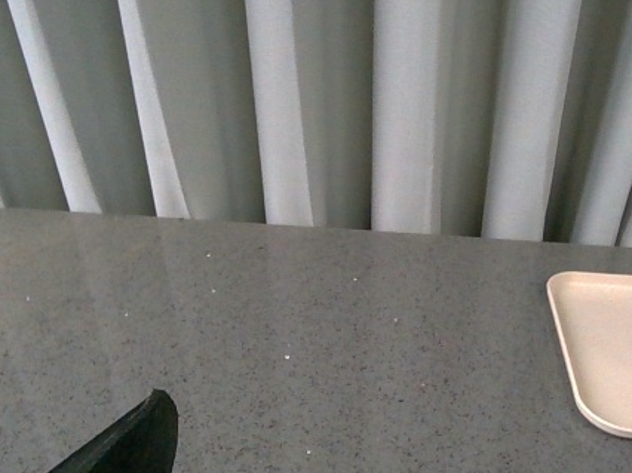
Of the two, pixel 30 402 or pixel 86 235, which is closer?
pixel 30 402

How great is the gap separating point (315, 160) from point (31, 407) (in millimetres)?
382

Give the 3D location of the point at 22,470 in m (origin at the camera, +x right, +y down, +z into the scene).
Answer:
(-0.193, 0.155, 0.390)

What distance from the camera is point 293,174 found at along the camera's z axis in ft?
2.258

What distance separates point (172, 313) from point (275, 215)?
21.7 cm

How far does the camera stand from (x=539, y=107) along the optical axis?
0.599m

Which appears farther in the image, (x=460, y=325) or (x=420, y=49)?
(x=420, y=49)

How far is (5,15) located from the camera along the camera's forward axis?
68.2 centimetres

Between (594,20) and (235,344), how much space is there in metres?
0.465

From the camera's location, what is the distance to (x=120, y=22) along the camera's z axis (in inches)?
25.87

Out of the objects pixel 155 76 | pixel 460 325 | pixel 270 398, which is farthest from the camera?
pixel 155 76

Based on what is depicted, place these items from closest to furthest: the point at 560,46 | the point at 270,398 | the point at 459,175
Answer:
1. the point at 270,398
2. the point at 560,46
3. the point at 459,175

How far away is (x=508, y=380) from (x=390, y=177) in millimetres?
293

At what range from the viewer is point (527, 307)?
1.788 ft

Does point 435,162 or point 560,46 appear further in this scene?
point 435,162

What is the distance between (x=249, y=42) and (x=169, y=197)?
0.705ft

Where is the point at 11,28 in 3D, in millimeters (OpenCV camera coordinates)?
(-331, -225, 689)

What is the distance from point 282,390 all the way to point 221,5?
16.08 inches

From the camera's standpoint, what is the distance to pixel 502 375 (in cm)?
45.8

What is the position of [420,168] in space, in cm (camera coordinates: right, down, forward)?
(11.6, -7.5, 65.8)

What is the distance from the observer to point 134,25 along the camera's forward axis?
2.006 feet

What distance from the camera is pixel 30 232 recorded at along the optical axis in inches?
28.49

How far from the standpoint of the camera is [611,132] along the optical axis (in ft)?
1.975
